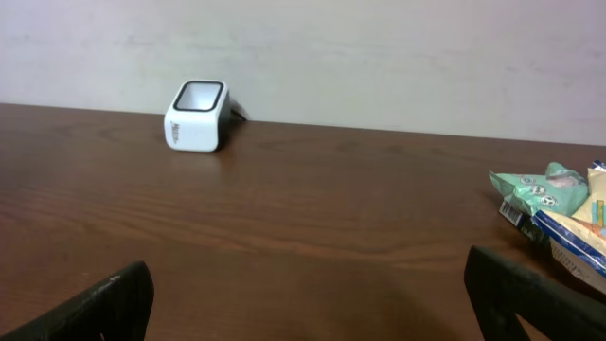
What's the depth to the spot at (390, 320)?
about 26.4 cm
Please give distance of the spot at (258, 42) from the spot at (472, 101).
about 40.3 cm
If you stretched a string from the spot at (98, 39) straight to the spot at (97, 213), how long would it be?
about 39.4 cm
Let me know the depth of the spot at (97, 213).
about 37.3 cm
Tell me the distance from the viewpoint to the spot at (472, 101).
about 56.0 cm
